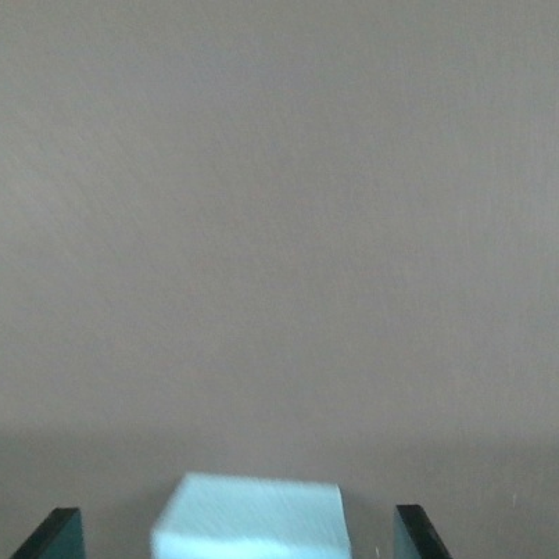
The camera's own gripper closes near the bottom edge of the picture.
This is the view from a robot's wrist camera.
**Question:** What's the move from fingertips to the light blue block, per gripper axis? Use millimeters.
**Answer:** 3 millimeters right / 5 millimeters down / 4 millimeters forward

